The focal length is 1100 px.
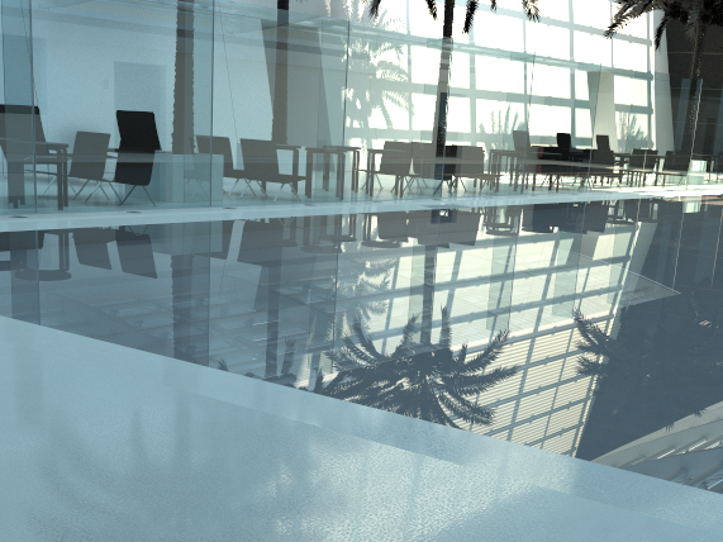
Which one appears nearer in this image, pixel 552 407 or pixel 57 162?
pixel 552 407

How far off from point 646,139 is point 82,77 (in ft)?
53.4

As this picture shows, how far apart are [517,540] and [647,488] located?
3.17 ft

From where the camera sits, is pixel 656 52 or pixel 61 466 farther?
pixel 656 52

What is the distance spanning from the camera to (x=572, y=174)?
23714mm

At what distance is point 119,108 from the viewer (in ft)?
45.7

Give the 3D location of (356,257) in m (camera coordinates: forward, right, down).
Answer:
(11.16, -0.05, -0.12)

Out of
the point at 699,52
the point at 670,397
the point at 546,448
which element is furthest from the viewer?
the point at 699,52

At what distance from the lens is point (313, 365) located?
6.20 meters

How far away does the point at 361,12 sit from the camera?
28.3 metres

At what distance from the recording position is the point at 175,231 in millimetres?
12603

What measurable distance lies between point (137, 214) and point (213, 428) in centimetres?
949

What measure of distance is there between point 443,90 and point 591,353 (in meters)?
13.0

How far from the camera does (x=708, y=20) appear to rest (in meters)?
30.3

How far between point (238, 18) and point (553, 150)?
9342 millimetres

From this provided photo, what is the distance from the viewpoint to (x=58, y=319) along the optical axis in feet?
23.3

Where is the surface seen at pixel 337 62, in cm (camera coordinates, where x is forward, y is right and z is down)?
(1715, -36, -304)

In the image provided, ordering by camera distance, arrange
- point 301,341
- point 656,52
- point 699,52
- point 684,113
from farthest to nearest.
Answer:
1. point 656,52
2. point 699,52
3. point 684,113
4. point 301,341

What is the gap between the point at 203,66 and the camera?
14980 millimetres

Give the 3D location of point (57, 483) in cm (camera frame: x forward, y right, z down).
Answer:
(386, -108, 75)

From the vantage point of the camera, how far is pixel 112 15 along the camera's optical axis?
13.7m

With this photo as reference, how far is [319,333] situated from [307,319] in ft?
1.59
